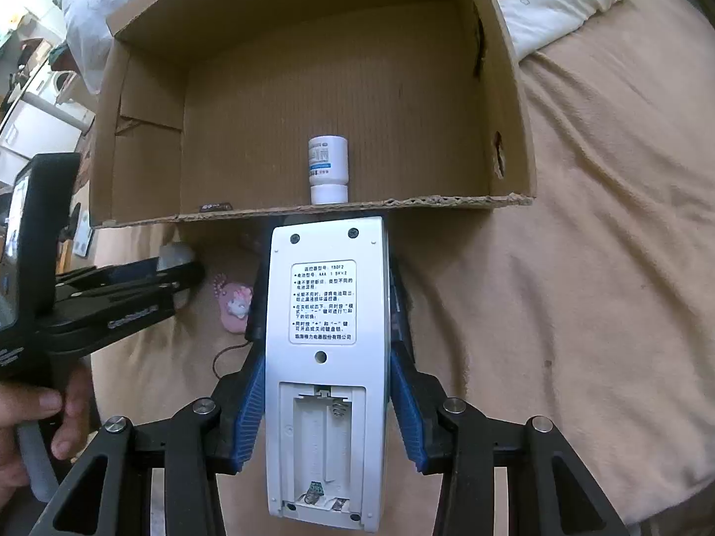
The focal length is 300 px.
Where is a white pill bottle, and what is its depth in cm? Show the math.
Pixel: (328, 155)
Endpoints: (309, 170), (347, 169)
Apparent span = sqrt((347 - 309)^2 + (170 - 169)^2) = 38 px
Actual span ≈ 2.5 cm
Distance = focal length * actual span / apparent span = 300 * 2.5 / 38 = 19.7 cm
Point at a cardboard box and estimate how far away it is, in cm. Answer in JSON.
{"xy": [372, 37], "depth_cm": 18.2}
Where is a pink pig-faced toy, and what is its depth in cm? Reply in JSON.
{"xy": [234, 296], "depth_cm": 20.6}
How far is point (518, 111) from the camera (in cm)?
8.5
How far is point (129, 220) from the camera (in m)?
0.22
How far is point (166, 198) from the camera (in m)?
0.26
